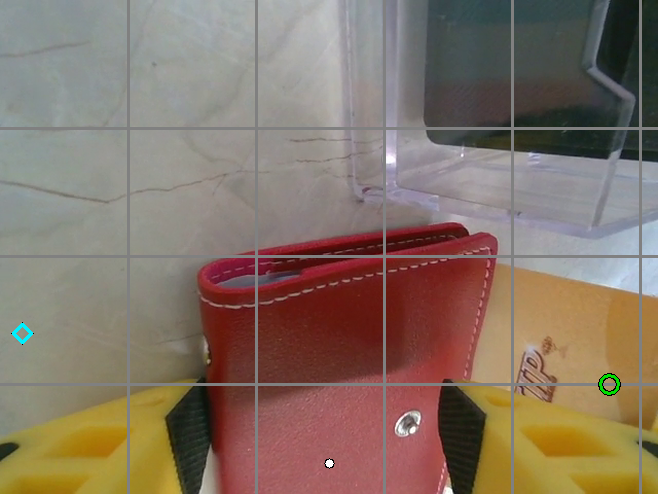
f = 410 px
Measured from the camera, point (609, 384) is 10.3cm away.
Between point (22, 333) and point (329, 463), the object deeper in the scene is point (329, 463).
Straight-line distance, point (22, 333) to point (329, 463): 7.6cm.
